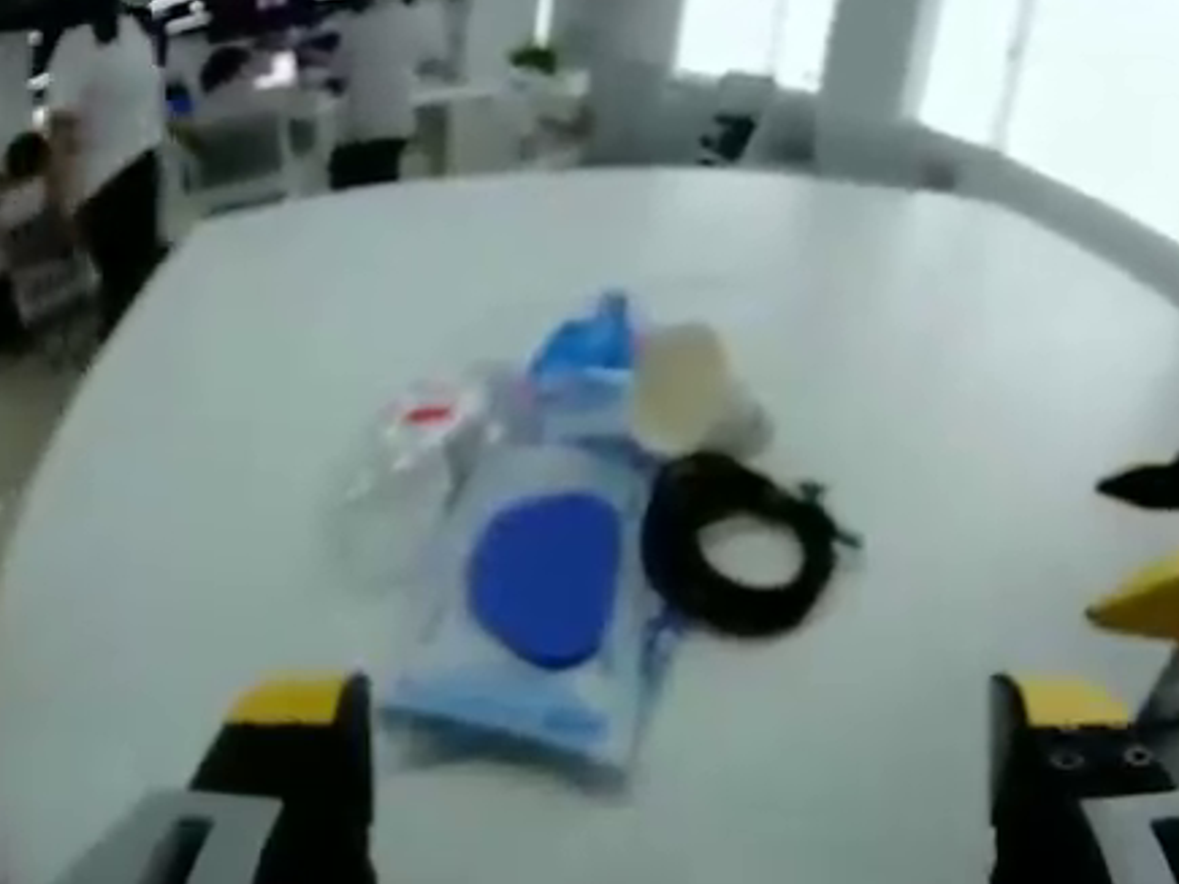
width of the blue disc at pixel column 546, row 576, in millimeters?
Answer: Approximately 71 mm
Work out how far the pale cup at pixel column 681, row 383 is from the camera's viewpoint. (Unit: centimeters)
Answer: Approximately 31.2 cm
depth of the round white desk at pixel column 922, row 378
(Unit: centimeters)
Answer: Approximately 51.1 cm
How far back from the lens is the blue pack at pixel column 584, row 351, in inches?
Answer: Approximately 16.5 in
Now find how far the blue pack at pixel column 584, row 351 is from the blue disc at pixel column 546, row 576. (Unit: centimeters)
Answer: Approximately 19.9 cm
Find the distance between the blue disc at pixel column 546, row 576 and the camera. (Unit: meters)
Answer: Approximately 0.270 m
